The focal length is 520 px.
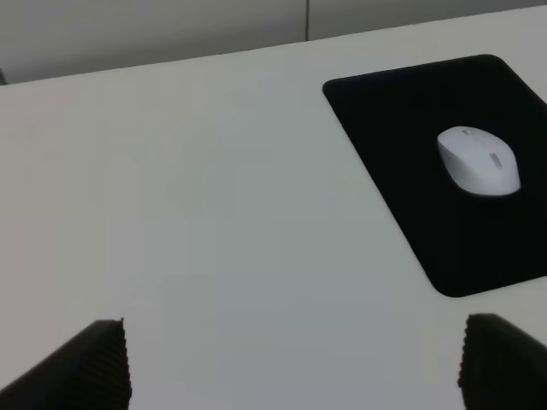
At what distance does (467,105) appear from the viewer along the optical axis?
58.7cm

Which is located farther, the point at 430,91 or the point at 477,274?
the point at 430,91

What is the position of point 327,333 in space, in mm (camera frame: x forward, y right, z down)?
(396, 38, 95)

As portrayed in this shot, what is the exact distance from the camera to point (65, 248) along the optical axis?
438mm

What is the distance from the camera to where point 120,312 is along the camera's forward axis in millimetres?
402

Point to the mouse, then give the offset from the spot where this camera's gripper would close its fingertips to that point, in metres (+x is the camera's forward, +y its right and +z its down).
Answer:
[479, 160], offset (0.373, 0.187, -0.076)

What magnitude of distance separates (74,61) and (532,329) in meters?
0.59

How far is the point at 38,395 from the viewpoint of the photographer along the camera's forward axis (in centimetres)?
8.8

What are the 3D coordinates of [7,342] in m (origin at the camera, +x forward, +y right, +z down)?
(0.383, -0.199, 0.098)

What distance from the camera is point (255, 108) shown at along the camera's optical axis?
0.57m

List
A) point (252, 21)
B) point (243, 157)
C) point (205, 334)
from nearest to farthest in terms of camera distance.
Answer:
point (205, 334)
point (243, 157)
point (252, 21)

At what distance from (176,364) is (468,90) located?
1.467 ft

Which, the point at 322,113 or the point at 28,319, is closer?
the point at 28,319

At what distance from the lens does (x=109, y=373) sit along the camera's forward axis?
11.3cm

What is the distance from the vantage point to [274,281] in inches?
16.78

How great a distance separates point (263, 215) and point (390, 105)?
0.699ft

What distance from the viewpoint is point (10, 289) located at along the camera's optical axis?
1.349ft

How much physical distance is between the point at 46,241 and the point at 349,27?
539 mm
